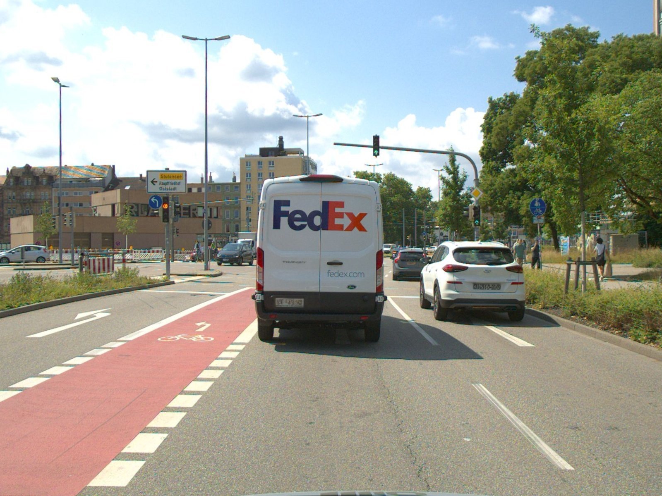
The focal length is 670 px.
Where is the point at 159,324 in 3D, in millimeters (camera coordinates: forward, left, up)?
(12735, 3261, -1388)

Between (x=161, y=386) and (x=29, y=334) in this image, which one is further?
(x=29, y=334)

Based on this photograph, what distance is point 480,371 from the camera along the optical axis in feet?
27.6

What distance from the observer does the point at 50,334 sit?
1118 cm

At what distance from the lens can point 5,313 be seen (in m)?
13.2

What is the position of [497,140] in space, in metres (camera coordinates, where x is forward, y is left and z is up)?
(62.46, -15.57, 9.61)

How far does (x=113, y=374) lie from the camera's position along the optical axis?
7.93 m

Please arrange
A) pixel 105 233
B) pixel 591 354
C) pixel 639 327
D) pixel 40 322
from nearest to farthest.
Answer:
pixel 591 354
pixel 639 327
pixel 40 322
pixel 105 233

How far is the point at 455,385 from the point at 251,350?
3377 millimetres

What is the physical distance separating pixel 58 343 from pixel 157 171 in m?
19.6

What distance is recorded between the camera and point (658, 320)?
10.4 m

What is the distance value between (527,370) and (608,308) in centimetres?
454

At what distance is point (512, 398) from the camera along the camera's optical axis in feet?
22.6

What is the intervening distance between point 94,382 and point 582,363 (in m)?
6.21

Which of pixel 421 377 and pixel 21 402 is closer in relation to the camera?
pixel 21 402

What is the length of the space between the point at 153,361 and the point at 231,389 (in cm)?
195

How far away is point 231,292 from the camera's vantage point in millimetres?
21667

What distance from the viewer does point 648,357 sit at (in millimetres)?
9575

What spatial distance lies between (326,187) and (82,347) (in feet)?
13.8

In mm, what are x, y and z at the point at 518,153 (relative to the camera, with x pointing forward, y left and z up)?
(58563, -16507, 7972)

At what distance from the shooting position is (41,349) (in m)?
9.66

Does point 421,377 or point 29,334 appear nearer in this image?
point 421,377

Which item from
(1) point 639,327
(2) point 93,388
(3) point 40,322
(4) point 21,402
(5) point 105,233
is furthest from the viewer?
(5) point 105,233
